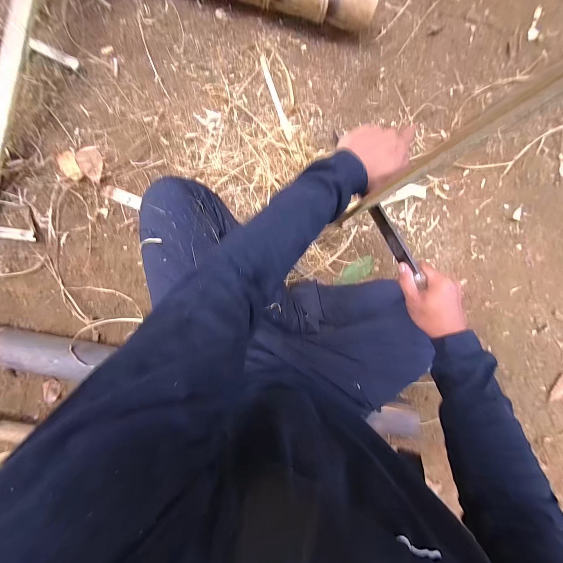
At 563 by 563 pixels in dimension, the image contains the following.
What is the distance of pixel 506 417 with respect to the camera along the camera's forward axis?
32.4 centimetres

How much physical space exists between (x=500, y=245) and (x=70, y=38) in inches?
46.78

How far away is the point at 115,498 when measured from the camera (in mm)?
96

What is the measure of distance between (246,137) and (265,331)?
0.470m

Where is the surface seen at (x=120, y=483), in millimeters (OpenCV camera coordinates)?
(-62, 78, 100)

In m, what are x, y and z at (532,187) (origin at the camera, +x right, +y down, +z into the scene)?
(0.665, -0.250, 0.682)

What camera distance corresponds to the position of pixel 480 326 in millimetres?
693

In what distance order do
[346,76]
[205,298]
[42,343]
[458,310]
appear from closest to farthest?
[205,298]
[458,310]
[42,343]
[346,76]

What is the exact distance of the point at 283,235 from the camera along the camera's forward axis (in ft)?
0.934

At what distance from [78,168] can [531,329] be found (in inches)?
49.07

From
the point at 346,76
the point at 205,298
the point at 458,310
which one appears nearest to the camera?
the point at 205,298

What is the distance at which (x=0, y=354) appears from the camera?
545mm

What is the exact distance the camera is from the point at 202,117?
0.621 metres

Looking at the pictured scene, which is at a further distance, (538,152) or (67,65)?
(538,152)

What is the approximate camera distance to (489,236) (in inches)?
27.20

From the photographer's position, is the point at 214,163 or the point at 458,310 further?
the point at 214,163

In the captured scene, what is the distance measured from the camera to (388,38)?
0.647m

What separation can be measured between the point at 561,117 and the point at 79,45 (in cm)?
122.9

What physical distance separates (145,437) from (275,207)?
243 mm

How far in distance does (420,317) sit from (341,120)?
21.22 inches

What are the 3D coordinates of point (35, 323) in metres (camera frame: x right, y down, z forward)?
(-0.610, 0.105, 0.640)

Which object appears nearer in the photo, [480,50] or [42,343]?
[42,343]

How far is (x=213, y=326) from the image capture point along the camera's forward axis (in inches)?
7.82
